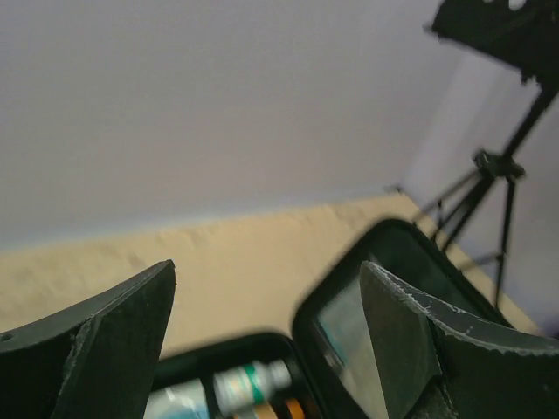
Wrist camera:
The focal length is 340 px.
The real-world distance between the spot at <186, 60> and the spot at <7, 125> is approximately 0.29 m.
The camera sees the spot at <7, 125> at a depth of 0.51 m.
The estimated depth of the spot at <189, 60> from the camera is 0.55 m.
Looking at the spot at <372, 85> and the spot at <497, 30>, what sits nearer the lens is the spot at <497, 30>.
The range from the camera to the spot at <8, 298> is 0.52 m.
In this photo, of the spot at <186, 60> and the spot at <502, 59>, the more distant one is the spot at <186, 60>.
